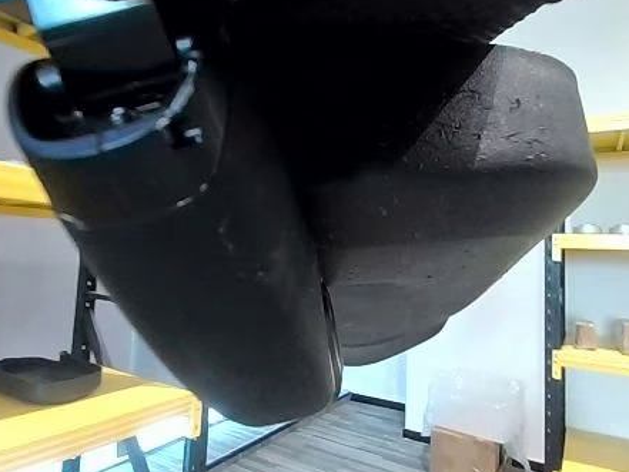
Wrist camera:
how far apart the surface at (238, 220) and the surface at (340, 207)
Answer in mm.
16 millimetres.

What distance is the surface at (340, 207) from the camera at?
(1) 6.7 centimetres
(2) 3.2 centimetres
1

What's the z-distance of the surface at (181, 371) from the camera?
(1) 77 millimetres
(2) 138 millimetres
1

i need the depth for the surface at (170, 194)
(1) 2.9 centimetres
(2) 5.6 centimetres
2

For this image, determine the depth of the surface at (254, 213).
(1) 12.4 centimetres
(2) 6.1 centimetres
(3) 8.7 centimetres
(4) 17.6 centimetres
2

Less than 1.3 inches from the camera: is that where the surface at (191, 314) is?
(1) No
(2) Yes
1

